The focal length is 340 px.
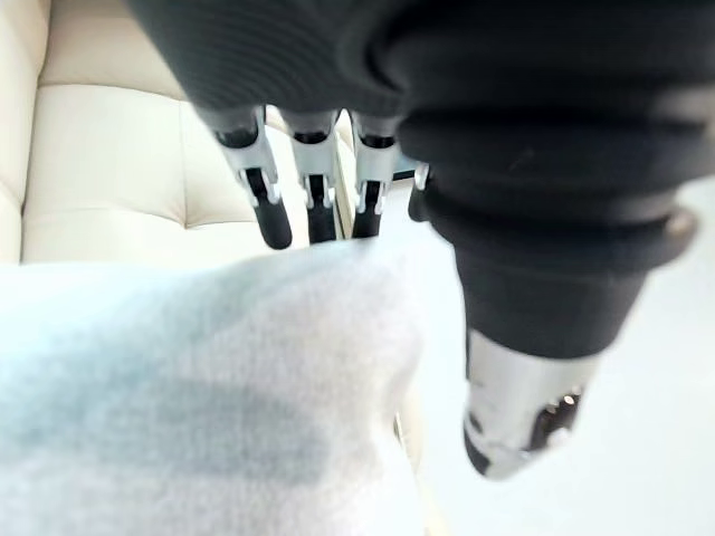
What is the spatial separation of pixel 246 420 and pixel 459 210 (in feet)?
0.199

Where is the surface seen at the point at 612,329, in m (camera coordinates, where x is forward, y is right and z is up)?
(0.064, 0.047, -0.010)

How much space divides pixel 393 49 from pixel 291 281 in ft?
0.171

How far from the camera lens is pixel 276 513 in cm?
6.7

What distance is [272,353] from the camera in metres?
0.078

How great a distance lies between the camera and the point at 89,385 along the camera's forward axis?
0.070m

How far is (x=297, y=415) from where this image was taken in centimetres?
7.4

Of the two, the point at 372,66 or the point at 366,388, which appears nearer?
the point at 372,66

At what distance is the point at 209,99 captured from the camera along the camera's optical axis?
73mm

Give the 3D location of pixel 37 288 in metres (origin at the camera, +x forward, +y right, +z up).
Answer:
(0.079, -0.077, -0.002)

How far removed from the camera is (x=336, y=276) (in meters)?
0.082

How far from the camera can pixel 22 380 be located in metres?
0.067

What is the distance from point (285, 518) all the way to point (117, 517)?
30mm

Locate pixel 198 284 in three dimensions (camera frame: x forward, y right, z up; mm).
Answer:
(84, -42, -1)

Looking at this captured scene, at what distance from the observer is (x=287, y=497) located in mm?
68

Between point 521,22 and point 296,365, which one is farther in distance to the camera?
point 296,365

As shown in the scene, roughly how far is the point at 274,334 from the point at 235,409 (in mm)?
18

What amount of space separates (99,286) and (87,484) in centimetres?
4.2

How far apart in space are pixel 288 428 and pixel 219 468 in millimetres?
15

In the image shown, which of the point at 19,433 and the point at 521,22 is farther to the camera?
the point at 19,433

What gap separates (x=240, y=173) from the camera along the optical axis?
133 mm
